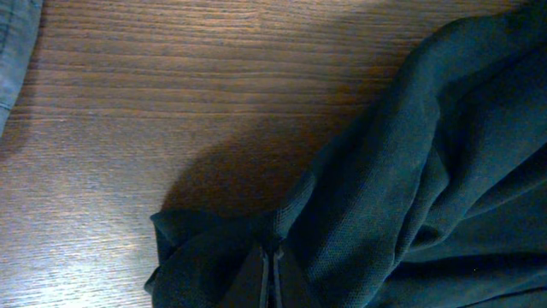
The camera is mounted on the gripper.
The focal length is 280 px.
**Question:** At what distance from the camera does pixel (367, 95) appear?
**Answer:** 18.4 cm

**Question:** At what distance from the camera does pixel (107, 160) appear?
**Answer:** 16.1 cm

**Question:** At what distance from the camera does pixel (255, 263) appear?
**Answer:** 7.3 cm

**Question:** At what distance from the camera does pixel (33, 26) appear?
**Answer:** 13.8 cm

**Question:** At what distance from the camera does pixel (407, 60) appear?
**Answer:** 17.8 cm

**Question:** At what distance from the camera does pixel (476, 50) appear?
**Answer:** 17.5 cm

